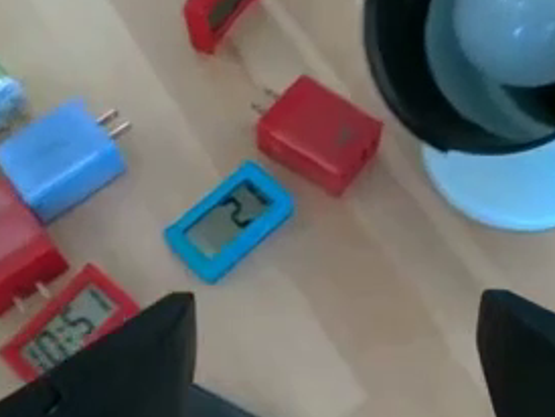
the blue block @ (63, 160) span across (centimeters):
5.6
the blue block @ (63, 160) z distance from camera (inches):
13.9
